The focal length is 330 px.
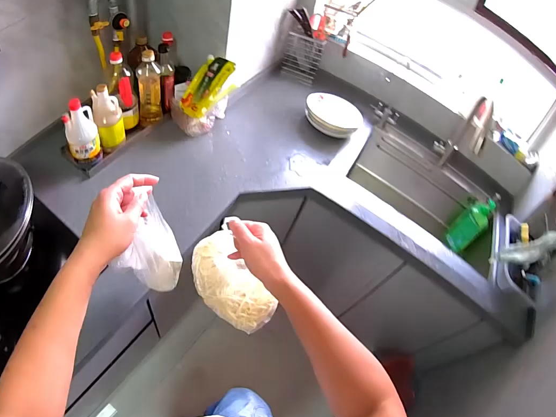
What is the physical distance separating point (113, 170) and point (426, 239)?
966mm

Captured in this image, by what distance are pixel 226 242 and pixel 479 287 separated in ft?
2.762

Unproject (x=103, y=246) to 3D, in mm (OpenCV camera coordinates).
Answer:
(-196, 44, 334)

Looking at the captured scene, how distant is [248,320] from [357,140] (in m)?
0.833

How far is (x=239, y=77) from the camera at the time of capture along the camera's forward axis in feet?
3.870

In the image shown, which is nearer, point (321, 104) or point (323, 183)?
point (323, 183)

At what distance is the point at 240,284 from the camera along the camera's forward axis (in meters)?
0.555

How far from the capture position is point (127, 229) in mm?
358

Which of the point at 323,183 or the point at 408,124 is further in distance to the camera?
the point at 408,124

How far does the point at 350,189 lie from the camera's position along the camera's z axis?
1.013 m

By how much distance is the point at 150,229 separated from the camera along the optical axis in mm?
509

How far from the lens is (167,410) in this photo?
1363 millimetres

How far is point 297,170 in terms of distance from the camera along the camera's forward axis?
3.272 feet

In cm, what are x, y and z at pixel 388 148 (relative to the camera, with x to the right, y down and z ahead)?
(46.5, -24.3, 130.3)

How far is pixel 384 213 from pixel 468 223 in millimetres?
482

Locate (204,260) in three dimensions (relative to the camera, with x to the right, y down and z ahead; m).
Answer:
(-0.132, 0.095, 0.583)

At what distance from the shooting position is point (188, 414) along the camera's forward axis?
57.77 inches

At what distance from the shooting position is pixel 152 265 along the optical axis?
54.4 cm

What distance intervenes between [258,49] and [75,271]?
111.7 cm

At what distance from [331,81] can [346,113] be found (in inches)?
8.35
